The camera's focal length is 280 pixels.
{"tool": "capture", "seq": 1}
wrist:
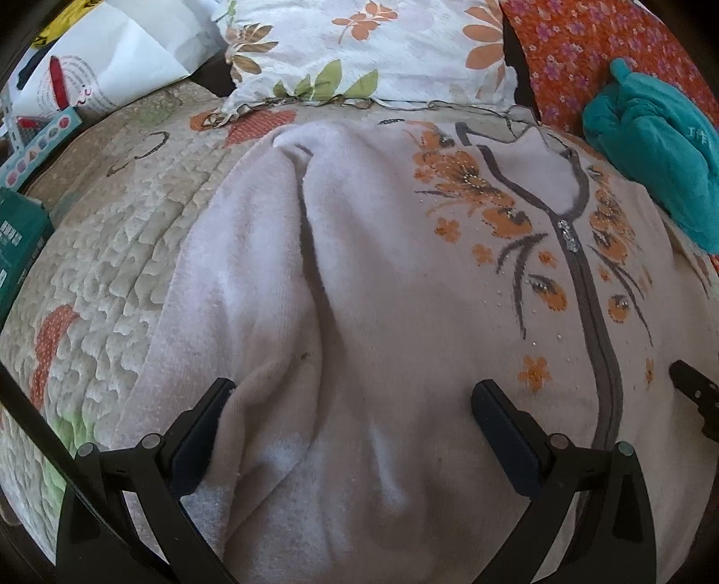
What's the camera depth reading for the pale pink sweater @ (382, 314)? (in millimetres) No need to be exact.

112

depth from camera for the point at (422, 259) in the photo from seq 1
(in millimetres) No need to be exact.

135

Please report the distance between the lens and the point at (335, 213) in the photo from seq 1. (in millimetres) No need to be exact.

135

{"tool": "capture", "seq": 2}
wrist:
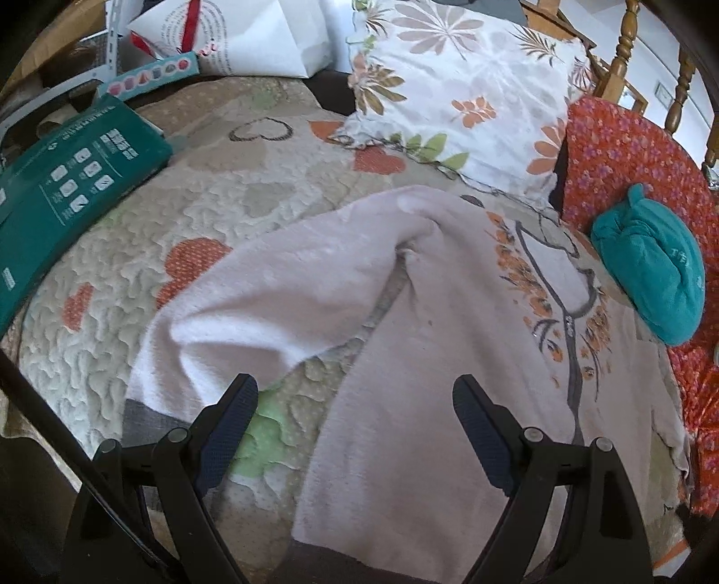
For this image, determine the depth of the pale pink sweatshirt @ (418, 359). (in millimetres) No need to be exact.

207

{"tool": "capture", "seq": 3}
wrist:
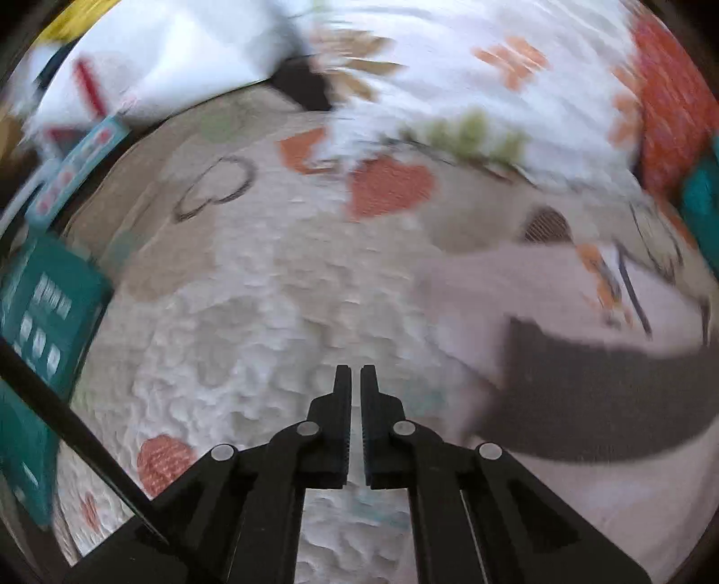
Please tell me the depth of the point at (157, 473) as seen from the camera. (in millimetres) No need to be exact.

130

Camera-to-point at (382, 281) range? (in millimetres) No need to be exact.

196

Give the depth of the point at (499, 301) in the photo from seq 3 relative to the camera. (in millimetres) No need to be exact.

178

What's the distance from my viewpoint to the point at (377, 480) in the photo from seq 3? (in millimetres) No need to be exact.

66

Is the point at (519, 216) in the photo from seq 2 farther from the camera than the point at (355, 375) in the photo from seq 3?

Yes

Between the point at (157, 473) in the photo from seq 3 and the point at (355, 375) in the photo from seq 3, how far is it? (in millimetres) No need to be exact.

166

